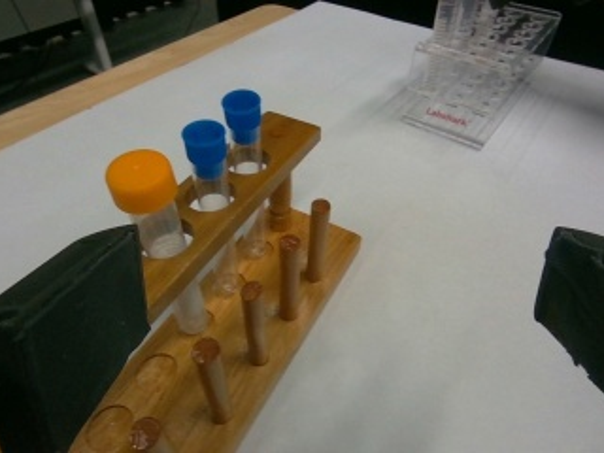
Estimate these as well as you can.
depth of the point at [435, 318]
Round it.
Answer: 24 centimetres.
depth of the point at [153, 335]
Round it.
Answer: 21 centimetres.
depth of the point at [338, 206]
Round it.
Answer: 31 centimetres.
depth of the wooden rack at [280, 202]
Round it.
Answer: 25 centimetres.
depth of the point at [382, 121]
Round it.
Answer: 39 centimetres.
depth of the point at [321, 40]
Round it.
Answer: 52 centimetres.
